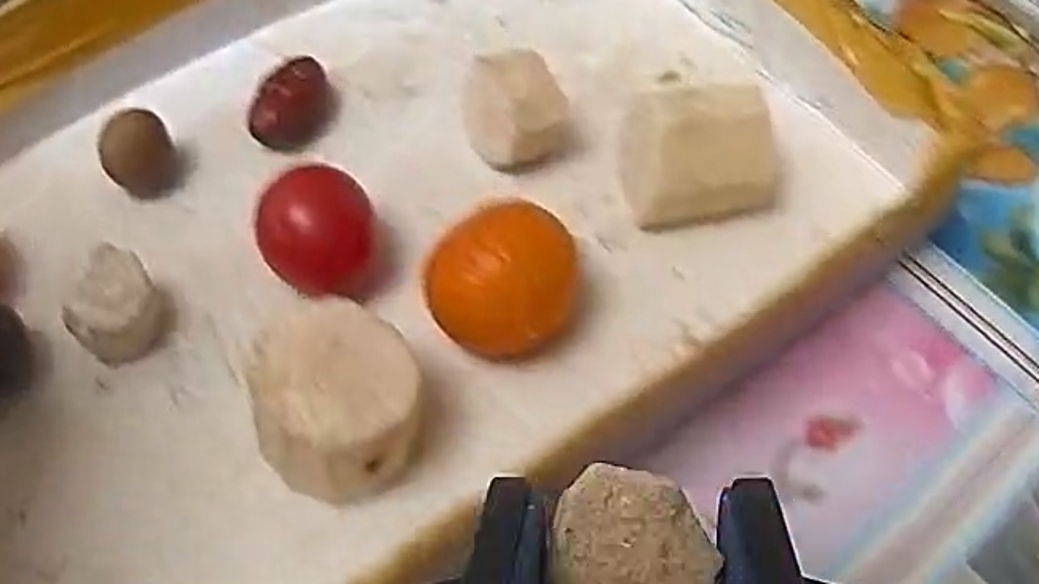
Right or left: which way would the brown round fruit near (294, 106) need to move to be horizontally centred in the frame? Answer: Right.
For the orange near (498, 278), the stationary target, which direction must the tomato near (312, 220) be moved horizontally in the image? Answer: Right.
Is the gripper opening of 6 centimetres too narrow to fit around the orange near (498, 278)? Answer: Nope.
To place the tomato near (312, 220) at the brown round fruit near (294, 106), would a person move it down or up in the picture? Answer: Up.
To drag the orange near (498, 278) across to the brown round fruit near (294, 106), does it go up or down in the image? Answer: Up.
